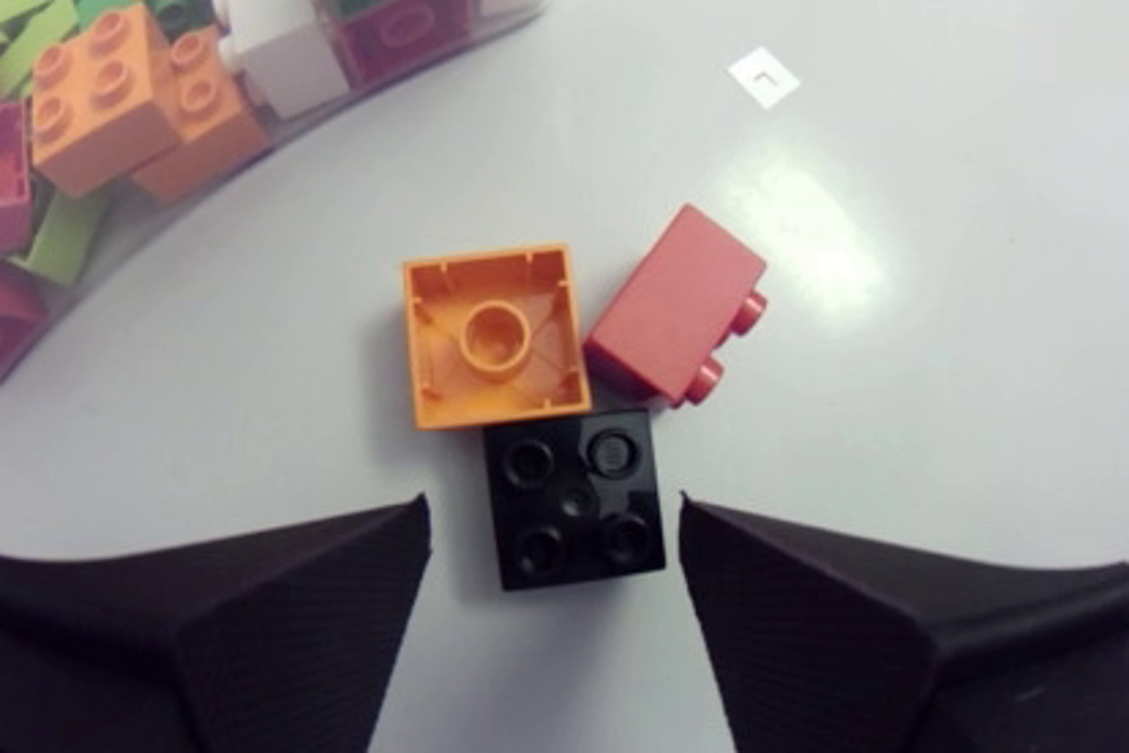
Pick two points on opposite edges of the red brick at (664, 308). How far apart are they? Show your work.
True size: about 2.0 cm
Edge pixels: (625, 280), (718, 347)
Apparent size = sqrt((718 - 625)^2 + (347 - 280)^2) = 115 px
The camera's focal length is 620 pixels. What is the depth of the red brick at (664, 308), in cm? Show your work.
Depth = focal length * true size / apparent size = 620 * 2.0 / 115 = 10.8 cm
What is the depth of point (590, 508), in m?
0.111
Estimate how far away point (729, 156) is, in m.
0.144
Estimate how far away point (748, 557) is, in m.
0.076
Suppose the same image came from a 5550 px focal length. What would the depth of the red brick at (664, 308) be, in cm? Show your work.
Depth = focal length * true size / apparent size = 5550 * 2.0 / 115 = 96.5 cm
